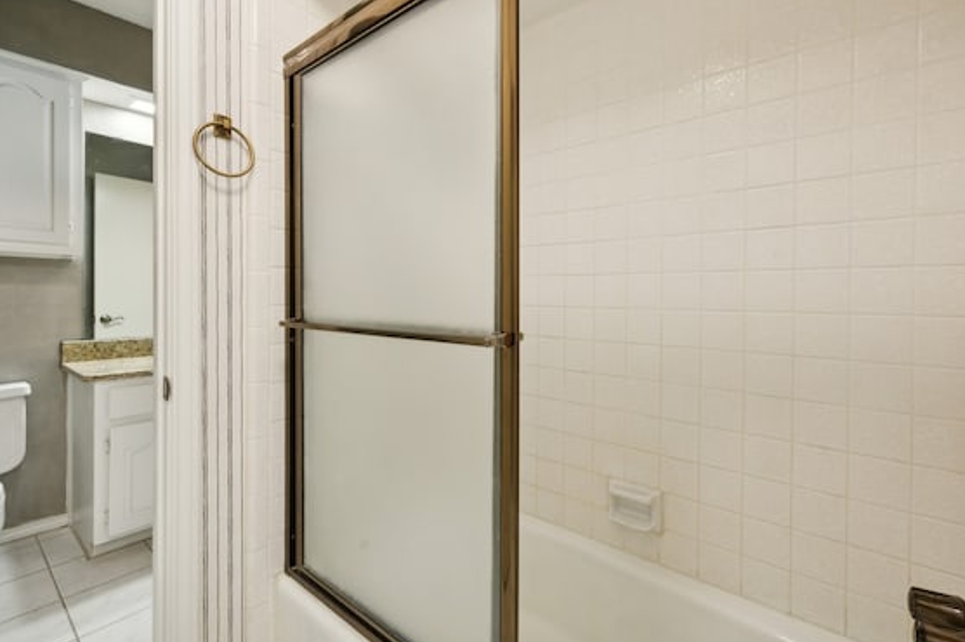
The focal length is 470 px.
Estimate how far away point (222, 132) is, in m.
1.228
